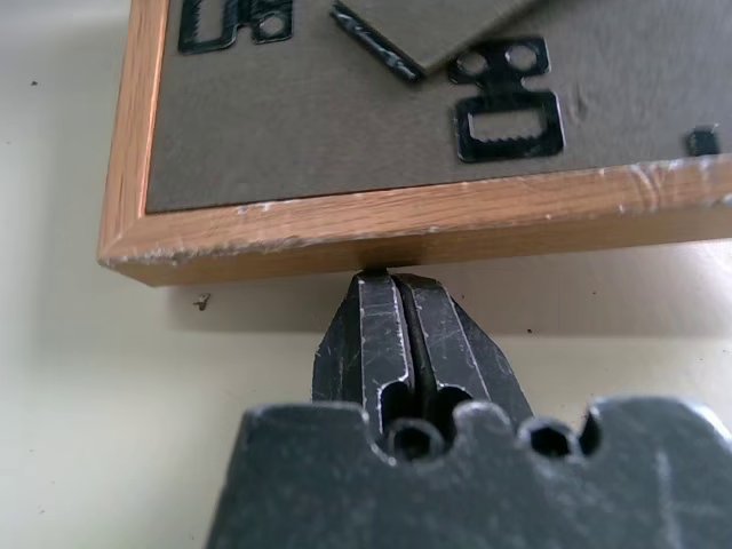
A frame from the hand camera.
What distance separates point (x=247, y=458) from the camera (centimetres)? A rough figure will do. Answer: 4 centimeters
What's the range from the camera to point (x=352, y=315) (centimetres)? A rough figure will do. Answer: 8 centimeters
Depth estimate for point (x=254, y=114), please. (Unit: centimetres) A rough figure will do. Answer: 10 centimeters
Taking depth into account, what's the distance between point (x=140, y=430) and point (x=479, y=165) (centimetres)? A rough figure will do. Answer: 9 centimeters
